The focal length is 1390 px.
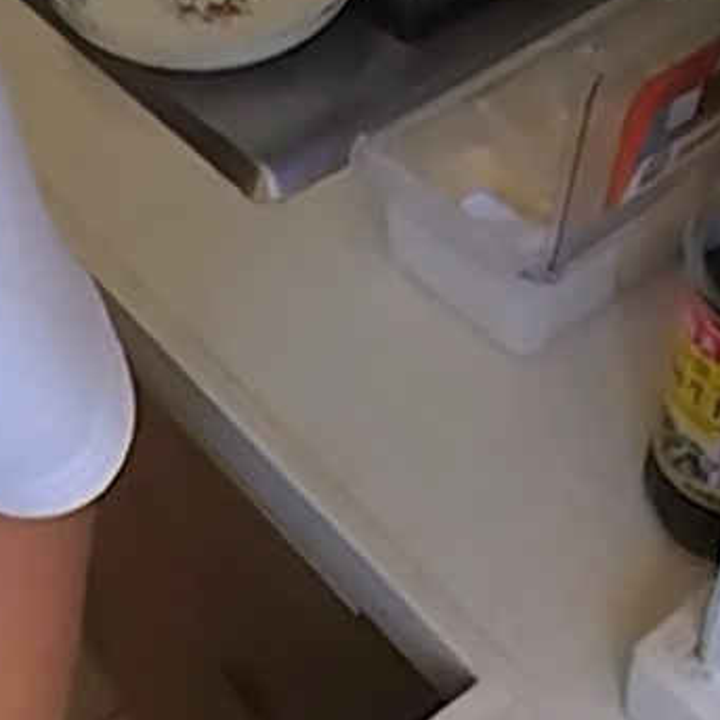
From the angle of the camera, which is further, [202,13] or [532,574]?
[202,13]

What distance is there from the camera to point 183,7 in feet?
2.48

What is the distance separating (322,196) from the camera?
672 mm

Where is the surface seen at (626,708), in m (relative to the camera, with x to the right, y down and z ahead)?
(0.092, 0.119, 0.498)

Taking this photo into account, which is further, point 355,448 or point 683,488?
point 355,448

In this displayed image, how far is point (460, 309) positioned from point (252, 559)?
227 millimetres

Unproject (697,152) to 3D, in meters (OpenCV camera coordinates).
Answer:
(0.137, -0.084, 0.558)

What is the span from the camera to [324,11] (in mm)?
756

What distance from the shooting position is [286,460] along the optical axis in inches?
22.74

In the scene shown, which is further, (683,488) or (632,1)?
(632,1)

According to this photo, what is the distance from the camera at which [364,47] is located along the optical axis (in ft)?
2.44

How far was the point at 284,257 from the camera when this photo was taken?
67.6 cm

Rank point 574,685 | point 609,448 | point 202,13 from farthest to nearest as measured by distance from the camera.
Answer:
point 202,13 > point 609,448 > point 574,685

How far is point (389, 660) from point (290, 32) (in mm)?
342

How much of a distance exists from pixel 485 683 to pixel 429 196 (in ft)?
0.64

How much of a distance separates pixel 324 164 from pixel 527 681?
272 millimetres

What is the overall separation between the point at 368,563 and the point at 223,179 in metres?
0.24

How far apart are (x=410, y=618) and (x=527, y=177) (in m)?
0.22

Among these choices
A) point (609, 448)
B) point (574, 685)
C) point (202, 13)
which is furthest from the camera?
point (202, 13)

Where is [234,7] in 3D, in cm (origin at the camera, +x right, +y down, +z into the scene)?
(-7.1, -19.7, 76.2)

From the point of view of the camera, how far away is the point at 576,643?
0.52 m

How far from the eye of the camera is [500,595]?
0.54 metres

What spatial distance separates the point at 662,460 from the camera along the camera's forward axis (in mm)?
524
